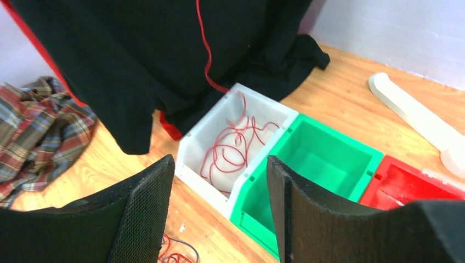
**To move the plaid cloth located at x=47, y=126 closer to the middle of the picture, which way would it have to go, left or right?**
Right

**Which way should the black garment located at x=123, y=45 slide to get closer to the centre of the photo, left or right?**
Right

